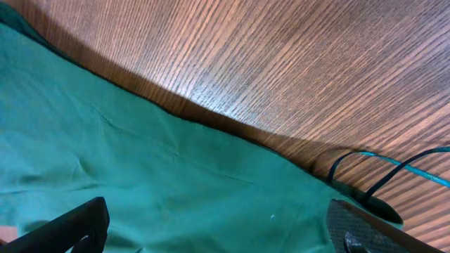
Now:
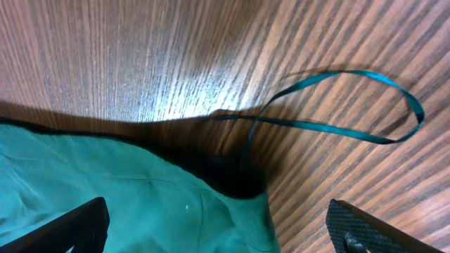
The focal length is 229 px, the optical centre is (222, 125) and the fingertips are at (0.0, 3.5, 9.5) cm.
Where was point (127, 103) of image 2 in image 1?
[275, 114]
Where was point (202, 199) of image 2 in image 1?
[299, 214]
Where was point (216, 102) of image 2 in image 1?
[363, 138]
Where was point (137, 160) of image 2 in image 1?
[258, 165]
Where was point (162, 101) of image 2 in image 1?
[312, 124]
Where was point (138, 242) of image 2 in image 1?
[191, 236]
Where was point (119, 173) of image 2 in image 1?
[225, 169]
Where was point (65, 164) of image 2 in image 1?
[169, 146]
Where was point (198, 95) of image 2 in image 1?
[350, 129]
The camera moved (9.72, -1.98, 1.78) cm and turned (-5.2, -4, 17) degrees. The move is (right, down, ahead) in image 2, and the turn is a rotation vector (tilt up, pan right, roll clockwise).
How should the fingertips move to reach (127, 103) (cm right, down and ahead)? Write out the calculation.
Same point in image 1: (275, 114)
Lens distortion: small
With the camera's turn undone = (275, 114) rotated by (5.2, 4, -17) degrees = (284, 75)
Parallax in x = 284 - 127 = 157 px
Pixels from centre = 284 - 222 = 62 px
Depth = (focal length × move right - pixels from centre × move ahead) / parallax = (229 × 9.72 - 62 × 1.78) / 157 = (2225.88 - 110.36) / 157 = 2115.52 / 157 = 13.5 cm
Right of the camera = (x - centre x) × depth / focal length = (127 - 222) × 13.5 / 229 = -5.6 cm
Down from the camera = (y - centre y) × depth / focal length = (103 - 125) × 13.5 / 229 = -1.3 cm
Offset = (right, down, depth) - fingertips = (-5.6, -1.3, 13.5) - (0.0, 3.5, 9.5) = (-5.6, -4.8, 4.0) cm
Between the fingers? no
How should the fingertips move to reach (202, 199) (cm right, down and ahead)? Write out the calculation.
Same point in image 1: (299, 214)
Lens distortion: small
With the camera's turn undone = (299, 214) rotated by (5.2, 4, -17) degrees = (335, 165)
Parallax in x = 335 - 202 = 133 px
Pixels from centre = 335 - 222 = 113 px
Depth = (focal length × move right - pixels from centre × move ahead) / parallax = (229 × 9.72 - 113 × 1.78) / 133 = (2225.88 - 201.14) / 133 = 2024.74 / 133 = 15.2 cm
Right of the camera = (x - centre x) × depth / focal length = (202 - 222) × 15.2 / 229 = -1.3 cm
Down from the camera = (y - centre y) × depth / focal length = (199 - 125) × 15.2 / 229 = 4.9 cm
Offset = (right, down, depth) - fingertips = (-1.3, 4.9, 15.2) - (0.0, 3.5, 9.5) = (-1.3, 1.4, 5.7) cm
Between the fingers? no
